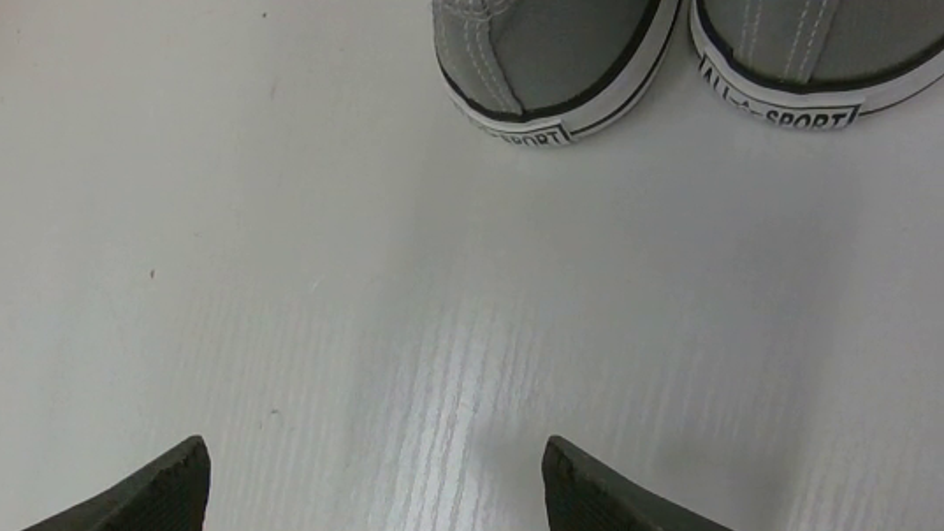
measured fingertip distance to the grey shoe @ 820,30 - 0.126 metres
